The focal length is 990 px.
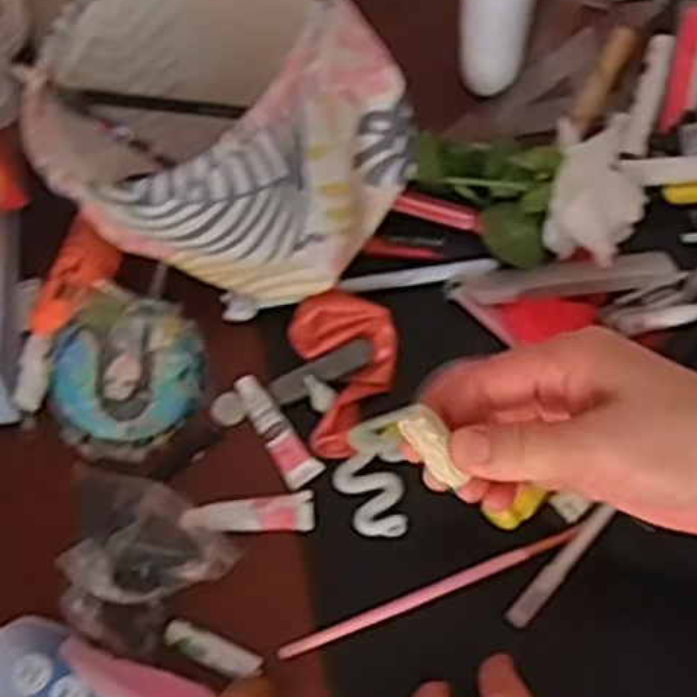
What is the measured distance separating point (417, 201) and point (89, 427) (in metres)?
0.22

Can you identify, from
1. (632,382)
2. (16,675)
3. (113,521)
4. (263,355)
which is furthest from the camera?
(263,355)

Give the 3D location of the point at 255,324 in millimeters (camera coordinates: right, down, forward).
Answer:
(-51, -13, 552)

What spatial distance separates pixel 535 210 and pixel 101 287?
23.7 centimetres

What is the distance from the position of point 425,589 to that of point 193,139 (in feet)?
0.86

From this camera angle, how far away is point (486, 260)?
54.8cm

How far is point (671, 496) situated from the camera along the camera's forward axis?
0.34 m

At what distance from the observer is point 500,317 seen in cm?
53.8

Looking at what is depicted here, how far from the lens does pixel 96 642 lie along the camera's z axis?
474 mm

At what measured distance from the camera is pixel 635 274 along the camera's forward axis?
1.737 ft

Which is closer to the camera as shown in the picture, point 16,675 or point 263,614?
point 16,675

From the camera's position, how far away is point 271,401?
0.53m

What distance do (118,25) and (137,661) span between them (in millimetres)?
312

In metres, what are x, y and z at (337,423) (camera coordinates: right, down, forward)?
(-0.006, 0.039, 0.518)

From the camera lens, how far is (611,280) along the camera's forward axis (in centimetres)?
52.8

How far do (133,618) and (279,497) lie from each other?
9.2 cm

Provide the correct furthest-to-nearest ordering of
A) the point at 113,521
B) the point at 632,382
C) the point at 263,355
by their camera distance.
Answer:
the point at 263,355 → the point at 113,521 → the point at 632,382

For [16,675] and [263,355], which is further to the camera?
[263,355]

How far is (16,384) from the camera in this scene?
0.53 metres

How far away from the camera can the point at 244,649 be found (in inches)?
18.97

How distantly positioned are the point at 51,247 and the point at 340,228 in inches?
6.99

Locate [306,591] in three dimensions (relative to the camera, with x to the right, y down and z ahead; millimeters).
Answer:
(-21, 123, 503)

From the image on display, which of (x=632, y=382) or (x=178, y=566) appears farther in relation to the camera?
(x=178, y=566)
